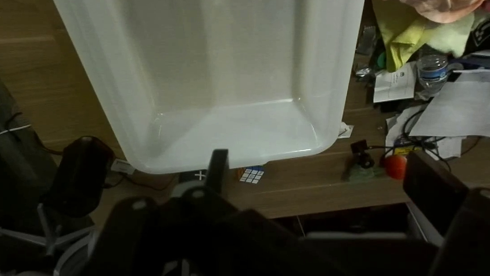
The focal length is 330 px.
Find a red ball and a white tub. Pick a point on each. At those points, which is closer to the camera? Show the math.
Red ball: pixel (396, 167), depth ≈ 103.4 cm
White tub: pixel (236, 136), depth ≈ 46.1 cm
Compare the depths: 46.1 < 103.4
Answer: white tub
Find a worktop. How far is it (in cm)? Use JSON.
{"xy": [308, 195], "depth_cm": 117.2}
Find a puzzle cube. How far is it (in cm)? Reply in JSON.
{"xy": [251, 174], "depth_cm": 95.6}
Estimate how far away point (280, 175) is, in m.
1.077
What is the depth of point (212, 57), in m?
0.441
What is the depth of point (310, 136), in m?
0.453
